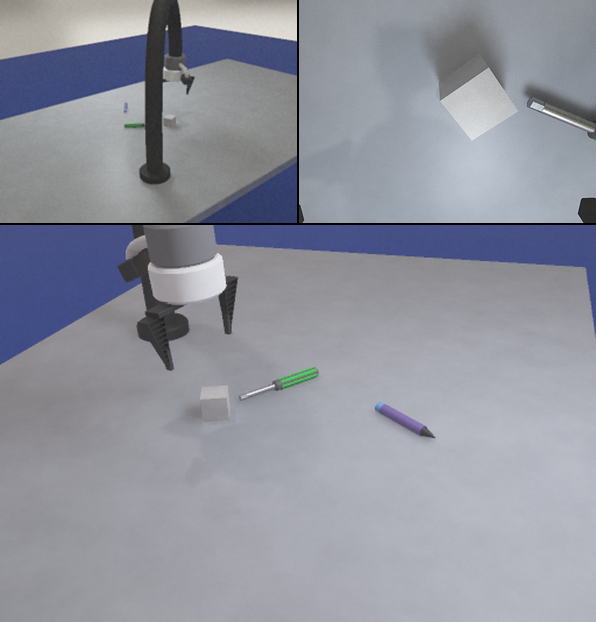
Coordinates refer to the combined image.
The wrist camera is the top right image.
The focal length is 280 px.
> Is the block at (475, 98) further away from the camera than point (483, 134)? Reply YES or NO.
NO
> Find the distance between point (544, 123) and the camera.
roughly 21.4 cm
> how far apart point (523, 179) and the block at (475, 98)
roughly 10.9 cm
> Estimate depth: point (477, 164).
roughly 22.7 cm
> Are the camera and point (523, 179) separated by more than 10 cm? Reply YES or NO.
YES
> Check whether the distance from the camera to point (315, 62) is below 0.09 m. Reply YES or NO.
NO
